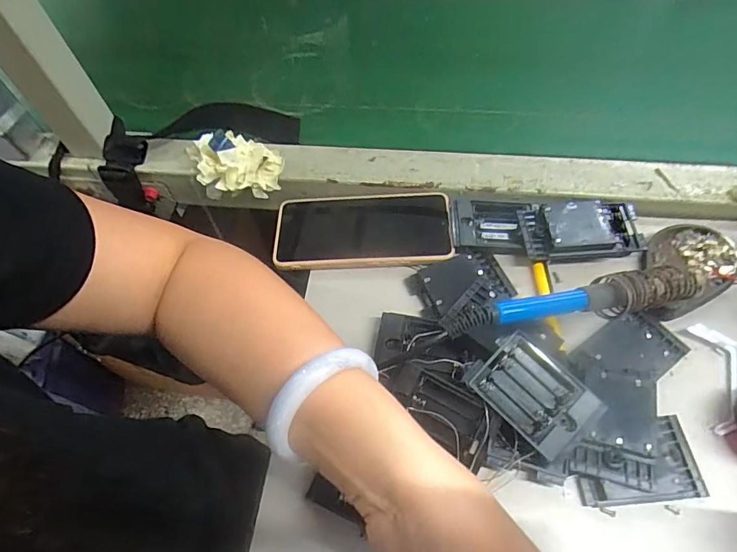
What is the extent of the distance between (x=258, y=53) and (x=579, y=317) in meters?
0.52

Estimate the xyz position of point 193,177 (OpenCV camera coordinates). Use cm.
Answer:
(-17.8, -10.0, 46.4)

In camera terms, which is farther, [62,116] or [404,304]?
[62,116]

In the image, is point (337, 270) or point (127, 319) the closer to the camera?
point (127, 319)

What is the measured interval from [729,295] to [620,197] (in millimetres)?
121

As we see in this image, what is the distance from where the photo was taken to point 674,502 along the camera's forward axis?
0.30 meters

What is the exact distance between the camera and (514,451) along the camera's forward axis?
31.0cm

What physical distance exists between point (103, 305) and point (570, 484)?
1.056 feet

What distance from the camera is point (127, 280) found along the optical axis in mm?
268

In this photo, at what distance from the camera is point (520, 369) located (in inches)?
12.61

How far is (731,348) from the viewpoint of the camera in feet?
1.13

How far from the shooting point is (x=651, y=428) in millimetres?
301

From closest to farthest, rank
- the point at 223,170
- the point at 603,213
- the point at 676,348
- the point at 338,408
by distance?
the point at 338,408 < the point at 676,348 < the point at 603,213 < the point at 223,170

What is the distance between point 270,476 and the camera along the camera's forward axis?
320mm

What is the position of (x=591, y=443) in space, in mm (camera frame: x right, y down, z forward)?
(151, 113, 300)

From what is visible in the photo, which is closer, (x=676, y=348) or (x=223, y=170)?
(x=676, y=348)

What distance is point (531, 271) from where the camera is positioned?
1.308ft

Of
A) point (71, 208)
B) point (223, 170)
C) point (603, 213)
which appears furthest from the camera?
point (223, 170)

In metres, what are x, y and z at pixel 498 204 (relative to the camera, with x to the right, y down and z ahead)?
(0.123, -0.068, 0.423)

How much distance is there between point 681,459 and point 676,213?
0.23m

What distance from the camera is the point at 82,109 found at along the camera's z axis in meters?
0.44

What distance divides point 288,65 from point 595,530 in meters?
0.56

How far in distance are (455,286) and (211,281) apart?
0.19 m
